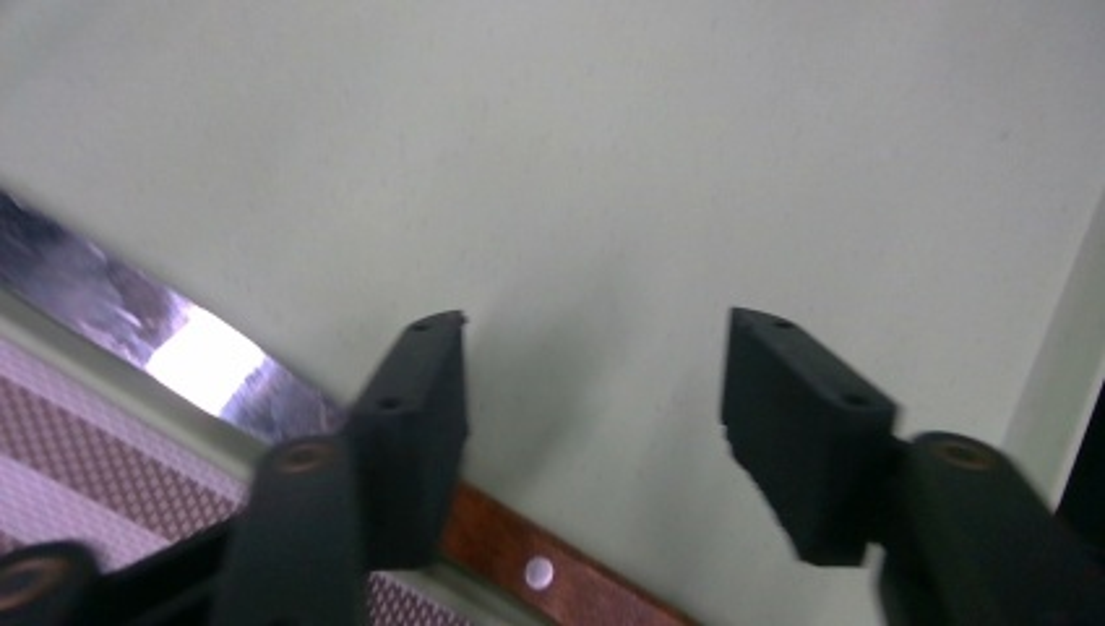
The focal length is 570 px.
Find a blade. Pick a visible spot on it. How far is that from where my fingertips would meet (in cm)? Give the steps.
Where the fingertips would meet: at (600, 350), depth: about 11.4 cm
Blade: at (102, 298), depth: about 11.7 cm
Ahead = object depth - fingertip depth = 11.7 - 11.4 = 0.3 cm
Right of the fingertips: about -10.3 cm
Down from the fingertips: about -1.1 cm
Straight-line distance = sqrt(ahead^2 + right^2 + down^2) = sqrt(0.3^2 + (-10.3)^2 + (-1.1)^2) = 10.4 cm
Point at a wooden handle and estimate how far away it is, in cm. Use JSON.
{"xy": [496, 543], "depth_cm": 12.9}
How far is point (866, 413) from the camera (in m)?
0.069
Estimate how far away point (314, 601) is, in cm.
4.5
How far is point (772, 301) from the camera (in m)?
0.152
